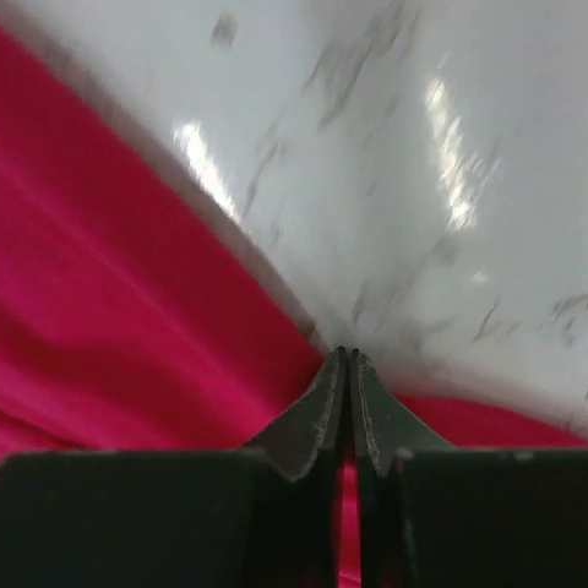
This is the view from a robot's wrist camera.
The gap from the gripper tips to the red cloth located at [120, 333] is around 69mm.
